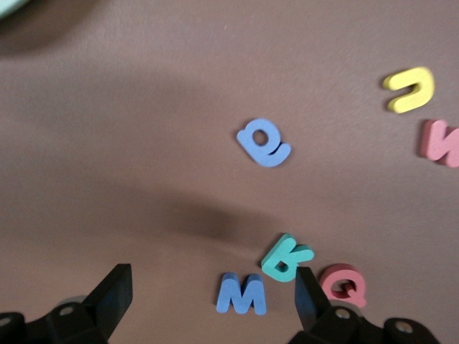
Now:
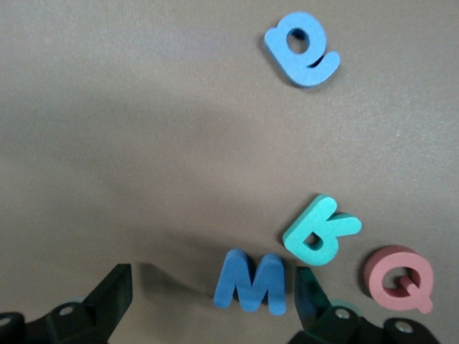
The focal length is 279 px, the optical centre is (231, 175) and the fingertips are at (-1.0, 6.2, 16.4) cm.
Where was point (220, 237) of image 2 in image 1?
[217, 264]
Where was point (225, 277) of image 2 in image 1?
[223, 292]
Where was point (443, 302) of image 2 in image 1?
[373, 300]
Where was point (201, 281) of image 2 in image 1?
[205, 294]
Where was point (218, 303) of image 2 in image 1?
[219, 309]
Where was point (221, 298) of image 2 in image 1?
[222, 306]
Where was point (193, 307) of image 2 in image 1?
[202, 312]
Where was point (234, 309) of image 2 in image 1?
[230, 312]
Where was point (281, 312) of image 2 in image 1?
[263, 312]
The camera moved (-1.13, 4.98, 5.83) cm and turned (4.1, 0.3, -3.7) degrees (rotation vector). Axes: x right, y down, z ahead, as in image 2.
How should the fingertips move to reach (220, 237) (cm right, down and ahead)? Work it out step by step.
Same point in image 1: (217, 264)
Lens distortion: small
Corrected for the turn = (217, 264) rotated by (-4.1, -0.3, 3.7) degrees = (209, 285)
Disparity in y = 285 − 237 = 48 px
Pixels from centre = 285 − 175 = 110 px
Depth = (focal length × move down − pixels from centre × move ahead) ÷ disparity = (279 × 4.98 − 110 × 5.83) ÷ 48 = (1389.42 − 641.3) ÷ 48 = 748.12 ÷ 48 = 15.6 cm
Right of the camera = (x − centre x) × depth ÷ focal length = (220 − 231) × 15.6 ÷ 279 = -0.6 cm
Down from the camera = (y − centre y) × depth ÷ focal length = (237 − 175) × 15.6 ÷ 279 = 3.5 cm
Offset = (right, down, depth) − fingertips = (-0.6, 3.5, 15.6) − (-1.0, 6.2, 16.4) = (0.4, -2.7, -0.8) cm
Would closing now pinch that exact spot? no
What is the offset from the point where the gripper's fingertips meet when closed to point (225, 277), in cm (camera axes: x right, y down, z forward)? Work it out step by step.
Same point in image 1: (223, 292)
Lens distortion: small
Corrected for the turn = (223, 292) rotated by (-4.1, -0.3, 3.7) degrees = (213, 315)
Disparity in y = 315 − 277 = 38 px
Pixels from centre = 315 − 175 = 140 px
Depth = (focal length × move down − pixels from centre × move ahead) ÷ disparity = (279 × 4.98 − 140 × 5.83) ÷ 38 = (1389.42 − 816.2) ÷ 38 = 573.22 ÷ 38 = 15.1 cm
Right of the camera = (x − centre x) × depth ÷ focal length = (225 − 231) × 15.1 ÷ 279 = -0.3 cm
Down from the camera = (y − centre y) × depth ÷ focal length = (277 − 175) × 15.1 ÷ 279 = 5.5 cm
Offset = (right, down, depth) − fingertips = (-0.3, 5.5, 15.1) − (-1.0, 6.2, 16.4) = (0.7, -0.7, -1.3) cm
Would closing now pinch that exact spot? yes
